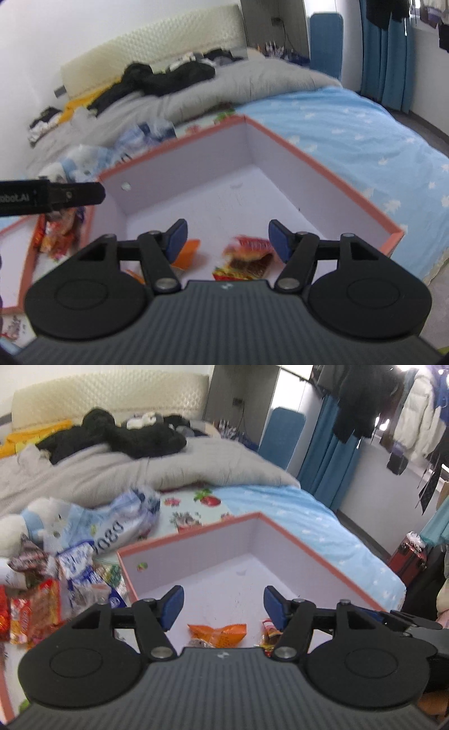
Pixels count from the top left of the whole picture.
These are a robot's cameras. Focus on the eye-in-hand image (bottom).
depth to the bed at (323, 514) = 80 cm.
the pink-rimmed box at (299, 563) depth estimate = 40 cm.
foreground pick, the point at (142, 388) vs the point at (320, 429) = The point at (142, 388).
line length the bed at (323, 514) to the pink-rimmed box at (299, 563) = 50 cm.
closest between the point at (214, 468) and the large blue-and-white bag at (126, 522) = The large blue-and-white bag at (126, 522).
